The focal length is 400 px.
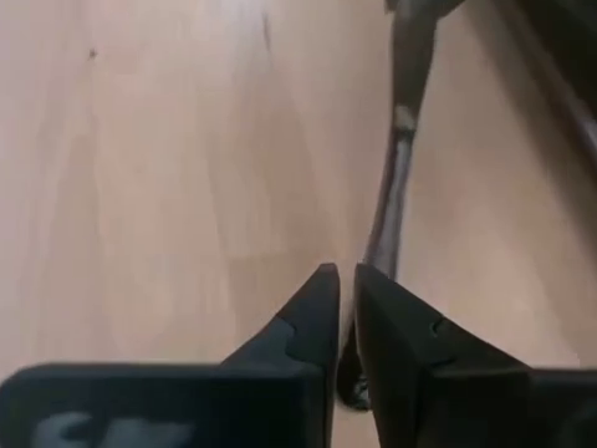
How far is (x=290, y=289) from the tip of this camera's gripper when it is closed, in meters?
0.05

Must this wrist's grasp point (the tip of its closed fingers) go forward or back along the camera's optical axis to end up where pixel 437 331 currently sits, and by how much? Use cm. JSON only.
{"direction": "back", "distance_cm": 4.0}

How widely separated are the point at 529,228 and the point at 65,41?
23.9 cm

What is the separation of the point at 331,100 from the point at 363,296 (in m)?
0.14

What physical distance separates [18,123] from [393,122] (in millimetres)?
171

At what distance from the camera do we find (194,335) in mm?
144

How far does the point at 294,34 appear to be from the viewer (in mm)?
220

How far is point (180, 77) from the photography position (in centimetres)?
19.6

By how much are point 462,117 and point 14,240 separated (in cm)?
21.3

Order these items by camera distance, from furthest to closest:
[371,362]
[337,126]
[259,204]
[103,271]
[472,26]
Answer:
[472,26]
[337,126]
[259,204]
[103,271]
[371,362]

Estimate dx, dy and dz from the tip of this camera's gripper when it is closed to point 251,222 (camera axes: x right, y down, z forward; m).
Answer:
(-0.032, -0.019, 0.059)

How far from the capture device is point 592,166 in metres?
0.21

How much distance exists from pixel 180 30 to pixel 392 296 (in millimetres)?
187

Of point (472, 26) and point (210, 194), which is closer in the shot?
point (210, 194)

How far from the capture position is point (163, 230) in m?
0.16

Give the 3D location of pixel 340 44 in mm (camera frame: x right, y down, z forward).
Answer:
(23, -100, 222)

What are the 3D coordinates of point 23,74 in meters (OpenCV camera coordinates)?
(-0.124, -0.068, 0.183)

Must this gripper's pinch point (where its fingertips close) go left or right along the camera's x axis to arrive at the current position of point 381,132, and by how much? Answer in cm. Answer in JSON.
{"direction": "right", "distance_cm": 2.8}

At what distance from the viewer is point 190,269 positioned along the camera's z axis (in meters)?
0.15

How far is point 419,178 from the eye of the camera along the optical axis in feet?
0.63

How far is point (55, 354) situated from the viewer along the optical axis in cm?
13.4

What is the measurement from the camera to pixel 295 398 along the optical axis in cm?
4.1

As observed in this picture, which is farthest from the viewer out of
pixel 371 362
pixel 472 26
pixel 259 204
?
pixel 472 26

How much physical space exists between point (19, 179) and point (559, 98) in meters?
0.28

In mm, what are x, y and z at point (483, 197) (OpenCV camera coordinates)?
(90, -13, 194)

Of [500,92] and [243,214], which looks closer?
[243,214]

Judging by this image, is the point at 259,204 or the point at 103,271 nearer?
the point at 103,271
